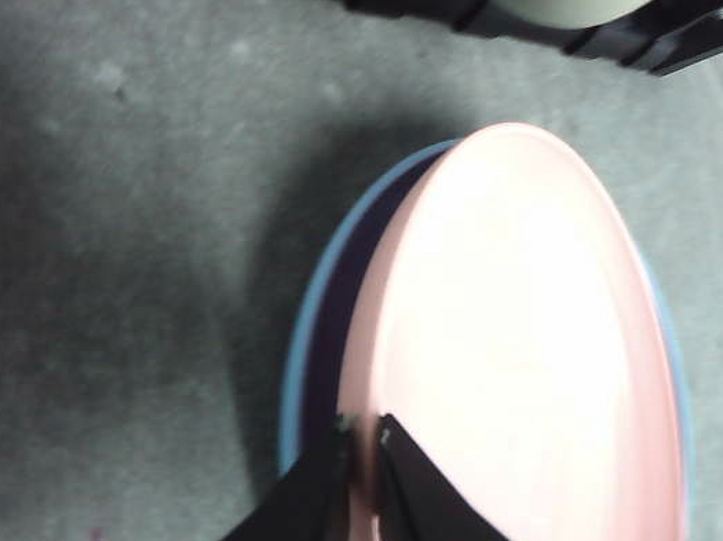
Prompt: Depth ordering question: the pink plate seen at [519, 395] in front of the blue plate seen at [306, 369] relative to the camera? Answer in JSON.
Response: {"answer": false}

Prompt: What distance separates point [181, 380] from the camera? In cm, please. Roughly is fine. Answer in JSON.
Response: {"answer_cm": 16}

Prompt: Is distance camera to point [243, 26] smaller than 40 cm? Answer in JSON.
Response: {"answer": true}

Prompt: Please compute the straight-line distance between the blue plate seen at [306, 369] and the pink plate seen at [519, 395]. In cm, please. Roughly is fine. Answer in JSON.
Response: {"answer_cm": 9}

